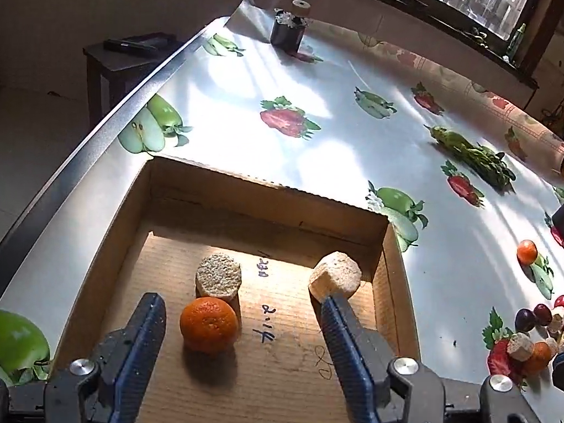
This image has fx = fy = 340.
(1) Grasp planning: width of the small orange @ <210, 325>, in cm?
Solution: 3.5 centimeters
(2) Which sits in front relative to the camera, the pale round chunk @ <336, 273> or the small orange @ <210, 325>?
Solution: the small orange
